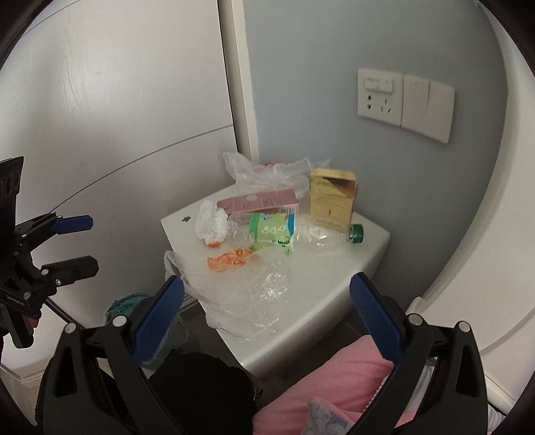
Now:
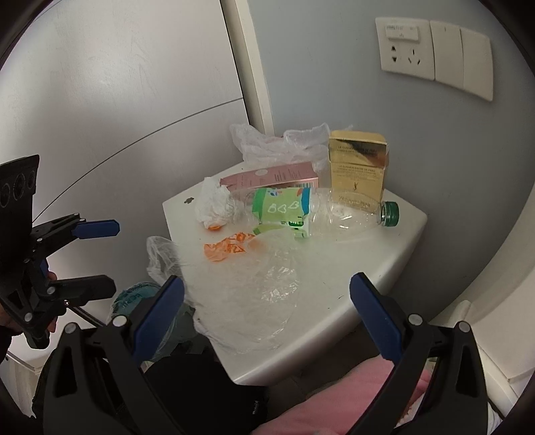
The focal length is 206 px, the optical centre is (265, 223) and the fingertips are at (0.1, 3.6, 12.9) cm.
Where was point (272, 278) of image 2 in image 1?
[270, 282]
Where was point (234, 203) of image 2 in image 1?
[231, 224]
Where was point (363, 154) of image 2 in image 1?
[336, 187]
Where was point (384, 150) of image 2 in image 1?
[353, 184]
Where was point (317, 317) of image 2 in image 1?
[303, 310]
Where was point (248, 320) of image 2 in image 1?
[252, 314]
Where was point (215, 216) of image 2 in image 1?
[214, 234]
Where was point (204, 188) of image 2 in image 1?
[203, 210]
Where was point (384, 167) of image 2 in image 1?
[353, 197]
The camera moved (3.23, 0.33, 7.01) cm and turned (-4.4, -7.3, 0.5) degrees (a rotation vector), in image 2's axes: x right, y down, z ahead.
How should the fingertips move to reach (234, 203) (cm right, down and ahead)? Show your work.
Same point in image 1: (231, 224)
Lens distortion: small
Without the rotation = (231, 224) rotated by (4.4, 7.3, -0.5) degrees = (257, 208)
Disparity in x = 257 − 234 = 23 px
Pixels from centre = 257 − 265 = -8 px
Depth = (focal length × move right − pixels from centre × move ahead) / disparity = (206 × 3.23 − (-8) × 7.01) / 23 = (665.38 − (-56.08)) / 23 = 721.46 / 23 = 31.4 cm
Right of the camera ≈ -4.9 cm
Down from the camera ≈ -3.0 cm
Offset = (right, down, depth) − fingertips = (-4.9, -3.0, 31.4) − (0.1, 3.6, 12.9) = (-5.0, -6.6, 18.5) cm
Is that point where the fingertips would close? no
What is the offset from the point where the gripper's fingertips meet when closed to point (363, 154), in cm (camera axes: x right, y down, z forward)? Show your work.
Same point in image 1: (336, 187)
Lens distortion: too large to triangulate
Depth ≈ 22.8 cm
Right of the camera ≈ 12.2 cm
Down from the camera ≈ -8.6 cm
Offset = (right, down, depth) − fingertips = (12.2, -8.6, 22.8) − (0.1, 3.6, 12.9) = (12.1, -12.2, 9.9) cm
Is that point where the fingertips would close? no
